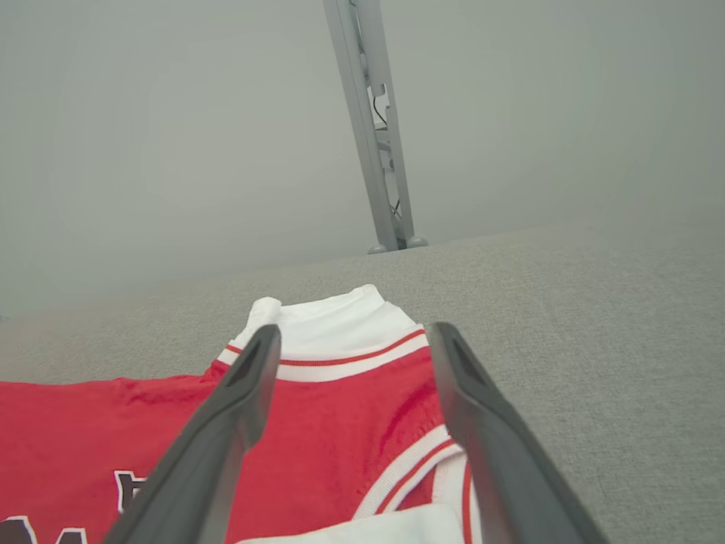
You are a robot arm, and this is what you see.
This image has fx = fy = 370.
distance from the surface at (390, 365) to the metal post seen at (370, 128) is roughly 487 mm
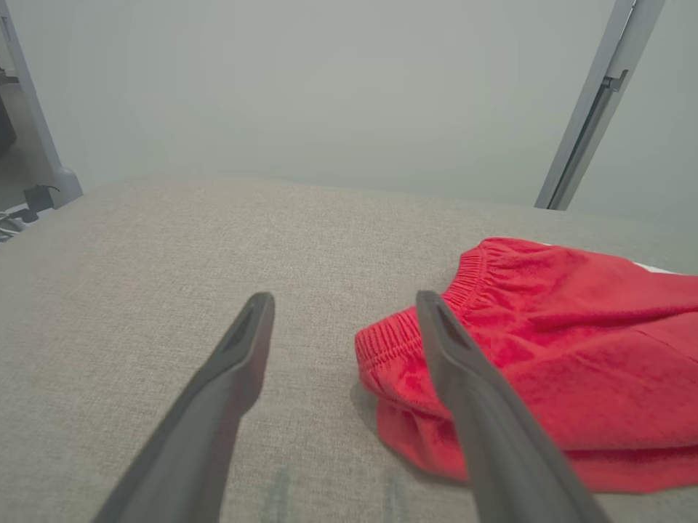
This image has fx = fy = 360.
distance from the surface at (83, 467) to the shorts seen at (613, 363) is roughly 243 mm
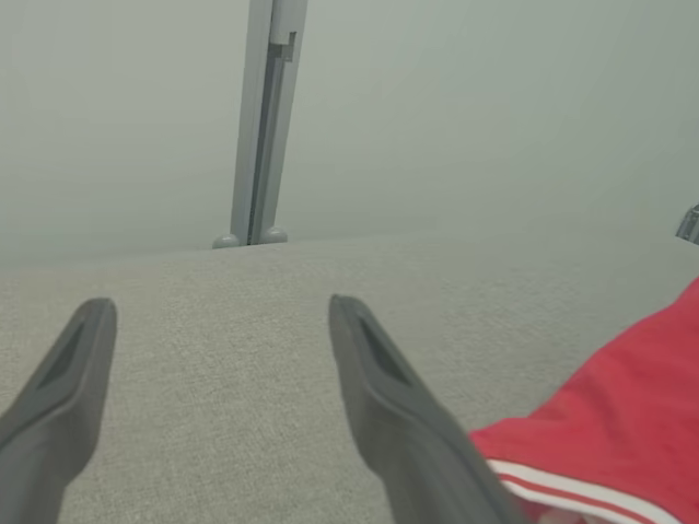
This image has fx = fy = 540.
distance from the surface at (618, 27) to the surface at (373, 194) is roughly 462 mm
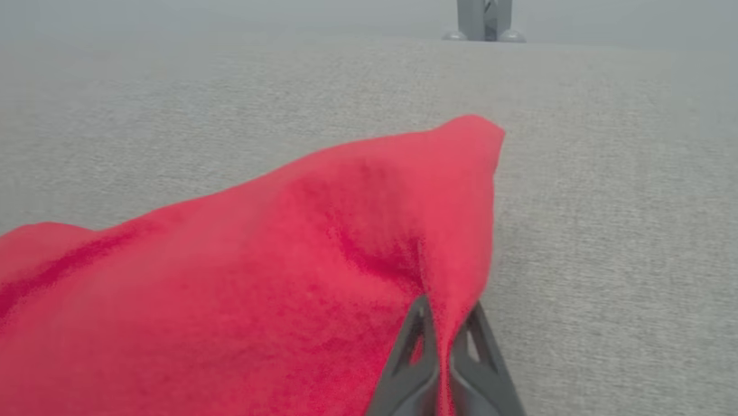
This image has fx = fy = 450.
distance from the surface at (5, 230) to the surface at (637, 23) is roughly 631 mm
